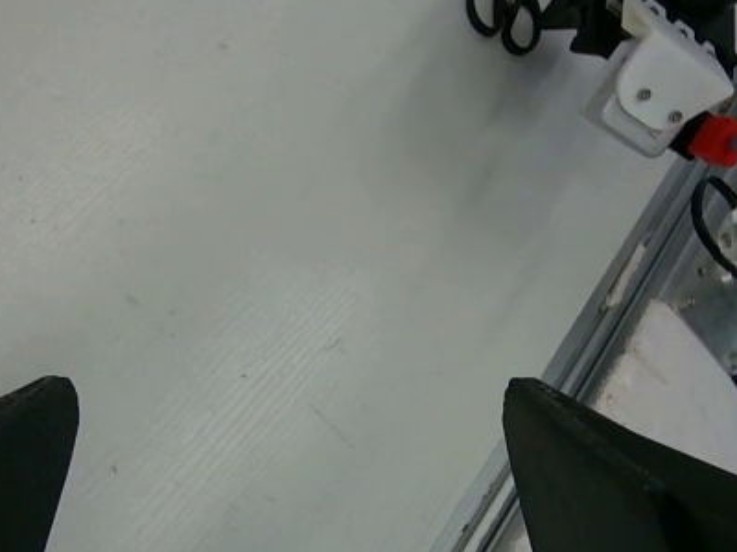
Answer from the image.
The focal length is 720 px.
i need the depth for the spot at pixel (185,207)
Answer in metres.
0.354 metres

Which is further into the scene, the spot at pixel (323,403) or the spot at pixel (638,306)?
The spot at pixel (638,306)

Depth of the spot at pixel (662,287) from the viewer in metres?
0.508 metres

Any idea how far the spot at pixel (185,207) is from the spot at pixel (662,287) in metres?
0.333 metres

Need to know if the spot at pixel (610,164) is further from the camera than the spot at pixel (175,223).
Yes

